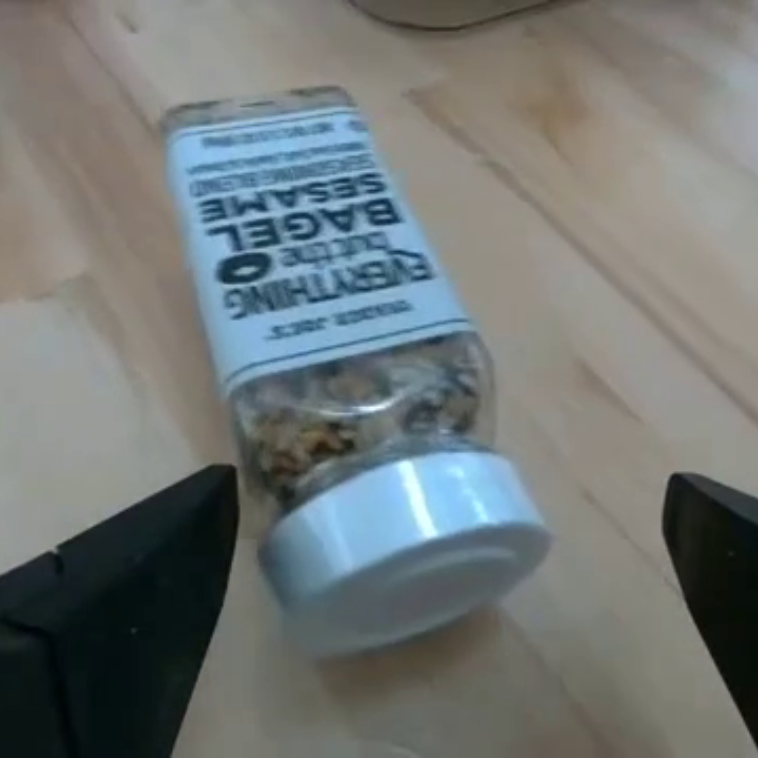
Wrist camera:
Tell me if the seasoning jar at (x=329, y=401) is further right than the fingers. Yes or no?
no
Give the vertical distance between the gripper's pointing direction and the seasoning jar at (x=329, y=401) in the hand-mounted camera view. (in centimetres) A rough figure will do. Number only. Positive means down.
-2
